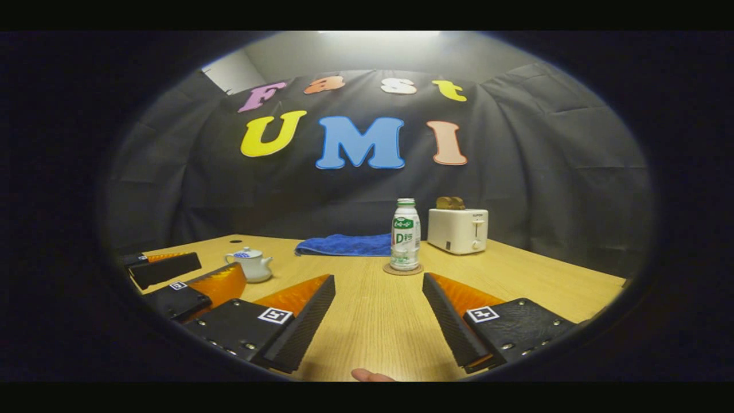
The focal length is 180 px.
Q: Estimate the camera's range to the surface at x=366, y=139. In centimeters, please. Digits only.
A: 59.9
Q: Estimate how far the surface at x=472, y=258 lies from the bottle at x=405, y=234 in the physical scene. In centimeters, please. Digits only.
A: 23.5
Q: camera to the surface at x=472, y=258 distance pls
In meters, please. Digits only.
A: 0.405
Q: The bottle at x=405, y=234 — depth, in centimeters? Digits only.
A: 36.1
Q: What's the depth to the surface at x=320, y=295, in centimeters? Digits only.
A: 10.4
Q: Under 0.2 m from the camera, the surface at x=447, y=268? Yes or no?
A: no
